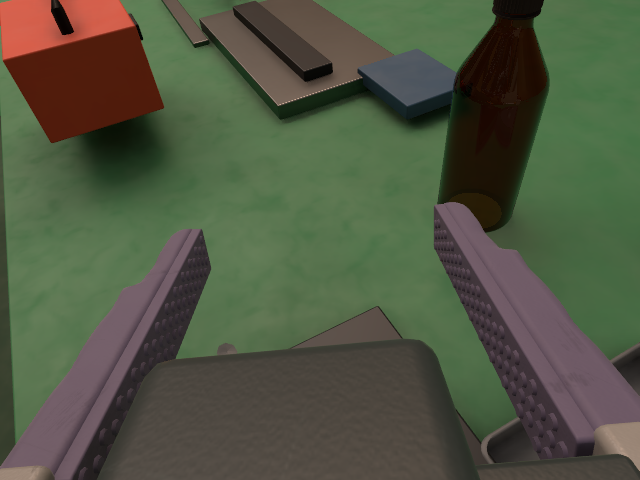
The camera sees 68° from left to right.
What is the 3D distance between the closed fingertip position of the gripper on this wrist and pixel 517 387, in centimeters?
8.8

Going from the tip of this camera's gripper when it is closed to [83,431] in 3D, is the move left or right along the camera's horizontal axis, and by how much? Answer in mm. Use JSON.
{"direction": "left", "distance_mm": 43}

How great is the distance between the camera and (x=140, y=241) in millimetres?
440

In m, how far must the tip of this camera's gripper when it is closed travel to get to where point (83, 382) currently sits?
0.092

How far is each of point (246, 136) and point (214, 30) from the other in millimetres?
270

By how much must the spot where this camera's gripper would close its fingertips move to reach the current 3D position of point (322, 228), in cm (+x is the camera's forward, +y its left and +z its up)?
(26.4, -0.3, 1.0)

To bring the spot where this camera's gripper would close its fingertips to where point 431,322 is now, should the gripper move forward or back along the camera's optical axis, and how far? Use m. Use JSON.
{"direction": "forward", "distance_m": 0.186}

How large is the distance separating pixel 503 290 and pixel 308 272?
29.2 cm

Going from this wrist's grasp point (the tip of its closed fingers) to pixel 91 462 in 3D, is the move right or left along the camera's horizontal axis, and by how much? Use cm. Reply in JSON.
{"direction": "left", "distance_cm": 4.0}

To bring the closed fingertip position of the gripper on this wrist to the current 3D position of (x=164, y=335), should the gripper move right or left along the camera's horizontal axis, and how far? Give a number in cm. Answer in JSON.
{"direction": "left", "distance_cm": 4.0}

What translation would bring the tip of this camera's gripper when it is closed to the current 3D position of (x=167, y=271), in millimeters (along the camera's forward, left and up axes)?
(-30, 44, -10)

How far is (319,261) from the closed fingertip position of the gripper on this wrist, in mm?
237

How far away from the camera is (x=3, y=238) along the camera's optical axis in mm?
1731

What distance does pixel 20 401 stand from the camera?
1.104 ft

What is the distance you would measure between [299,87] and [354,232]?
9.42 inches

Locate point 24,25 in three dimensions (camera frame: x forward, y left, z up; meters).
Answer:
(0.473, 0.296, 0.215)

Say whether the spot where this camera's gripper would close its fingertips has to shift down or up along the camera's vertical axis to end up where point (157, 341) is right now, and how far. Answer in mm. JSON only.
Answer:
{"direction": "down", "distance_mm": 26}

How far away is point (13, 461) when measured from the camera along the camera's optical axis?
0.081m

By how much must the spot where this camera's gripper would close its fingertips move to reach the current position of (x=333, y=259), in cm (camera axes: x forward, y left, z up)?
(23.7, -1.2, -1.8)

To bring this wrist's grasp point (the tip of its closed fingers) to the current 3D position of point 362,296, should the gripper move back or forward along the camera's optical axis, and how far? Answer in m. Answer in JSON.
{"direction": "forward", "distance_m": 0.207}
